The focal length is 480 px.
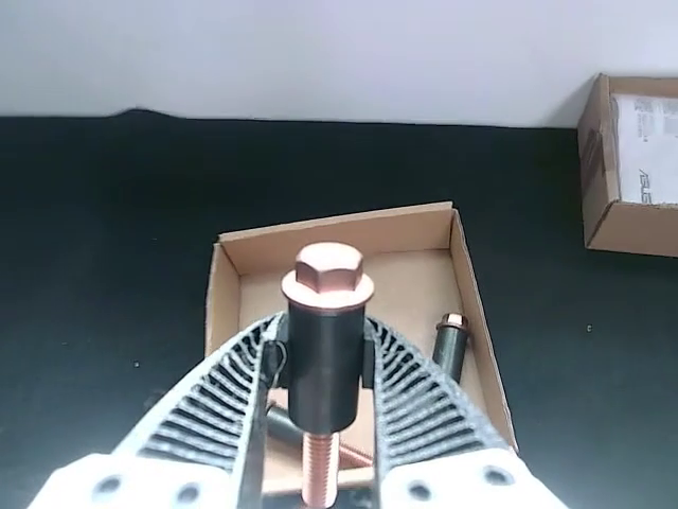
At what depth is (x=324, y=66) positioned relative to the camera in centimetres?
36.9

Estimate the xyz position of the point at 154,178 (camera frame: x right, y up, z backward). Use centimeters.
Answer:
(-16.0, 6.1, -42.8)

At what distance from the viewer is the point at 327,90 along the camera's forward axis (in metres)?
0.39

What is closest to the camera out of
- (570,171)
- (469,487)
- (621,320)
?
(469,487)

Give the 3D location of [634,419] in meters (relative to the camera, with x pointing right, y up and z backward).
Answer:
(0.166, -0.095, -0.266)

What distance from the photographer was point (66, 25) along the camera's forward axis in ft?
1.25

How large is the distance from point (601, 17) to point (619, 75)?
0.05 meters

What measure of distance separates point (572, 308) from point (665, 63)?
0.562 ft

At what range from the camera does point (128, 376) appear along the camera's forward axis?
1.076ft

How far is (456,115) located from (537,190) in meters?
0.09

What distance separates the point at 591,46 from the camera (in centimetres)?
31.5

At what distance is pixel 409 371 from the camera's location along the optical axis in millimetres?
104

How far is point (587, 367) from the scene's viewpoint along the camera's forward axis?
28.6cm

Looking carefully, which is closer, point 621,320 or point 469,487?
point 469,487

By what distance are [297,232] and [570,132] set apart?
0.23m

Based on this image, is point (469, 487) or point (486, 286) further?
point (486, 286)

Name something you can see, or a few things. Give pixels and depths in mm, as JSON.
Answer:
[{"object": "open cardboard box", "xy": [228, 279], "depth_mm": 325}, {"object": "copper bolt", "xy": [327, 269], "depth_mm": 110}, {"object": "black sleeve", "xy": [323, 365], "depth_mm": 117}]

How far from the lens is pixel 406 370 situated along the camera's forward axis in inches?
4.13
